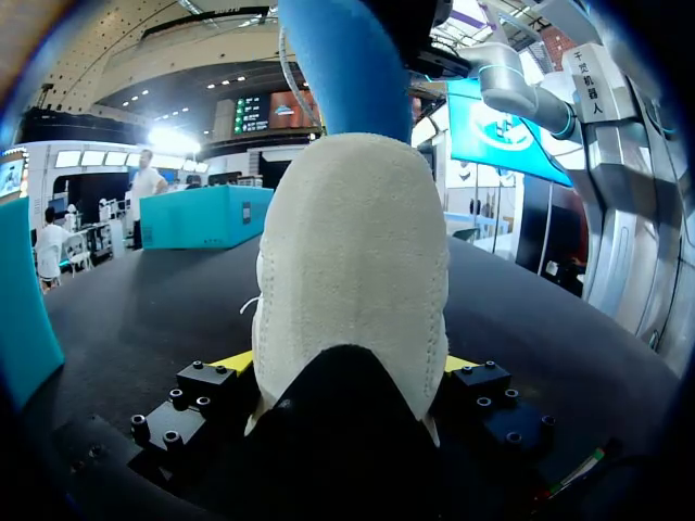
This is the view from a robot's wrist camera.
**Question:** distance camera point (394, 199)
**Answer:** 7.3 centimeters

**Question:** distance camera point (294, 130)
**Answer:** 483.3 centimeters

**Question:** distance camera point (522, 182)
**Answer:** 141.0 centimeters

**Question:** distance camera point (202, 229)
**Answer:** 43.6 centimeters

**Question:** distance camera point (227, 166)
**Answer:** 492.6 centimeters

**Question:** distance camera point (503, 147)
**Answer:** 108.9 centimeters

